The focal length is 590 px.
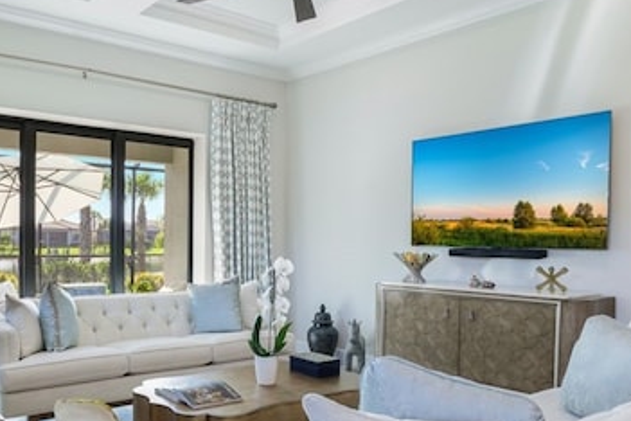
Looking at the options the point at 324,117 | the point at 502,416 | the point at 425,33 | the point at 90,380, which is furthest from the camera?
the point at 324,117

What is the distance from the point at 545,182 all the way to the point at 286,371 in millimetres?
2197

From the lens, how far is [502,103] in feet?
14.7

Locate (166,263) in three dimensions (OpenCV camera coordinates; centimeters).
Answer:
(-141, 50, 543)

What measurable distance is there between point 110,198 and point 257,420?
10.5 ft

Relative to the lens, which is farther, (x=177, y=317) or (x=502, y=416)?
(x=177, y=317)

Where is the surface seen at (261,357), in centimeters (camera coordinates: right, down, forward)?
(-27, 71, 282)

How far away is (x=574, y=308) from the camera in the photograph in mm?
3579

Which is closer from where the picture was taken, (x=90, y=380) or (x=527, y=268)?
(x=90, y=380)

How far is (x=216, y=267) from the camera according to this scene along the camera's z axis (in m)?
5.45

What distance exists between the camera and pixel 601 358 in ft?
6.95

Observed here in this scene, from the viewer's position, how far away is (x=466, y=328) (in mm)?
3976

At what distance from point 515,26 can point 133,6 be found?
2736mm

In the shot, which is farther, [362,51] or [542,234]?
[362,51]

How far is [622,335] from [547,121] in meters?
2.32

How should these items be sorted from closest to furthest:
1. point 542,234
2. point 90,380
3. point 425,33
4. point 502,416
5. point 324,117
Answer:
point 502,416
point 90,380
point 542,234
point 425,33
point 324,117

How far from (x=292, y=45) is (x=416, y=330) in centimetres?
273

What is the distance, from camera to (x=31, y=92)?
4.49 m

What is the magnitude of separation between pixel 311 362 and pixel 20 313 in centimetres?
188

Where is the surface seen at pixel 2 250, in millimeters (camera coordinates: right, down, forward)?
(-2494, 321, 4473)

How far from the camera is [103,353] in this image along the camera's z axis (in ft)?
11.8

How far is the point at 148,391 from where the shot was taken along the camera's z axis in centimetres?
269

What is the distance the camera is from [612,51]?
397 cm
